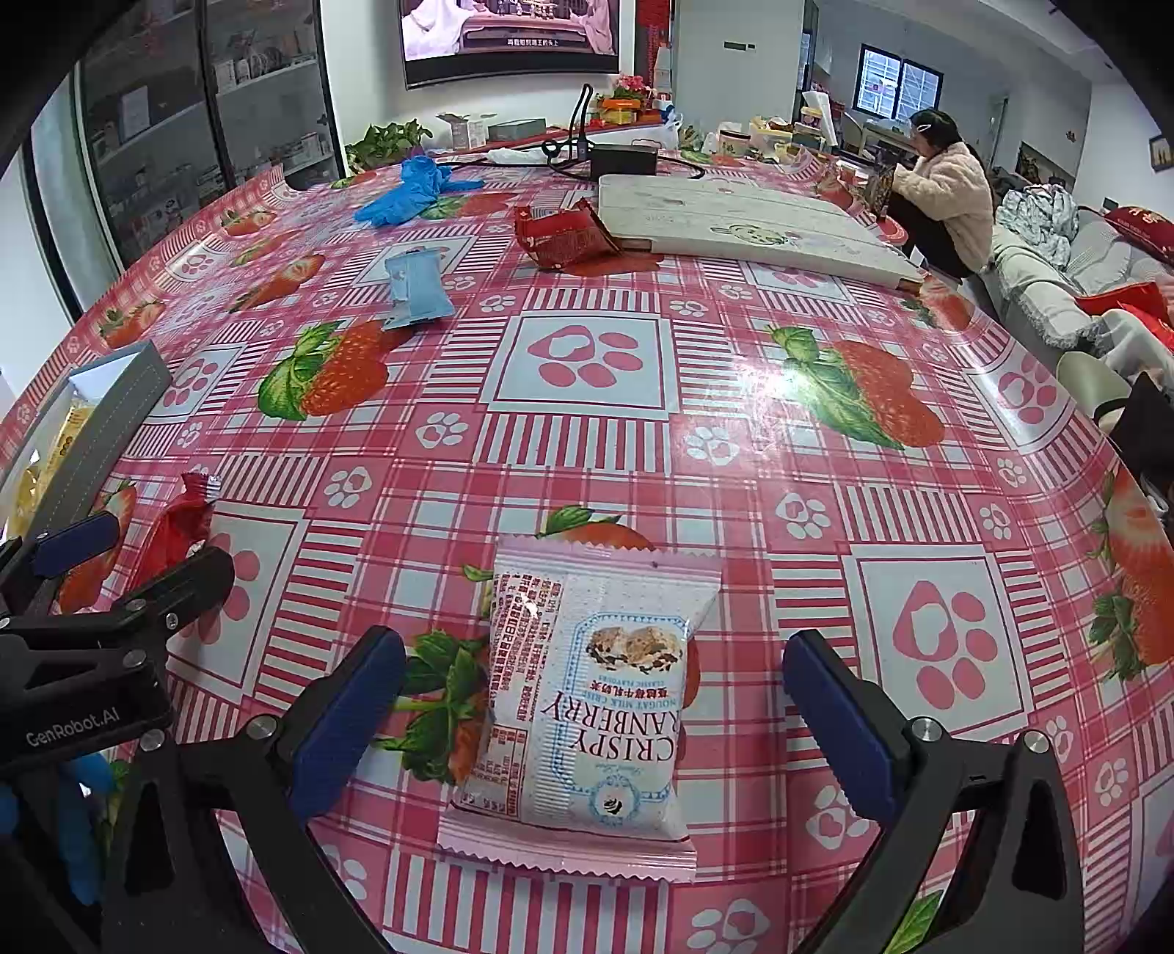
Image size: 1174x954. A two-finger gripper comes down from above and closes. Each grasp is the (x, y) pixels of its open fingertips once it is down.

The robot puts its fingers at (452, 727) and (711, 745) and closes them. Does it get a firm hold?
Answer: Yes

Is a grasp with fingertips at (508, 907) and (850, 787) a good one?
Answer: No

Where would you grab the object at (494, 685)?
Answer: [[449, 683], [720, 718]]

